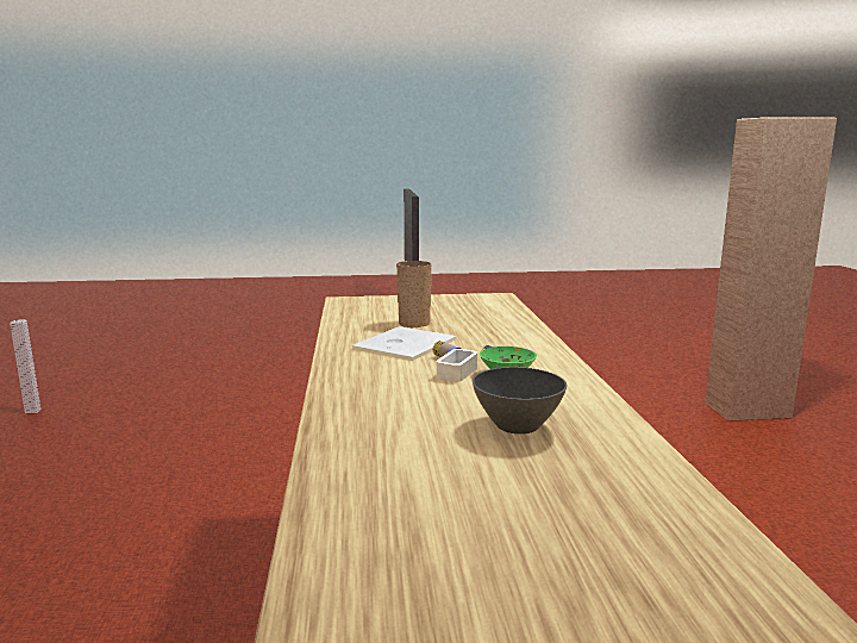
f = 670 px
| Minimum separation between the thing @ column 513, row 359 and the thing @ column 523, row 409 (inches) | 4.5 |
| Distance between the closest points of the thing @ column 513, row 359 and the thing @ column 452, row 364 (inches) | 0.6 |
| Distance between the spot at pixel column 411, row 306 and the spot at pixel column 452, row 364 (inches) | 15.5 |
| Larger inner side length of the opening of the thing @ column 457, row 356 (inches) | 3.3 |
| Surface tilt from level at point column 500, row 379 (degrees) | 68 |
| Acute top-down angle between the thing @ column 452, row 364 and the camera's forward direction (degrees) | 26 |
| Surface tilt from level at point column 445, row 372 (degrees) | 90 |
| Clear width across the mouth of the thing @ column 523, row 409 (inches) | 5.6 |
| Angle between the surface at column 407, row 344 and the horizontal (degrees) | 1 |
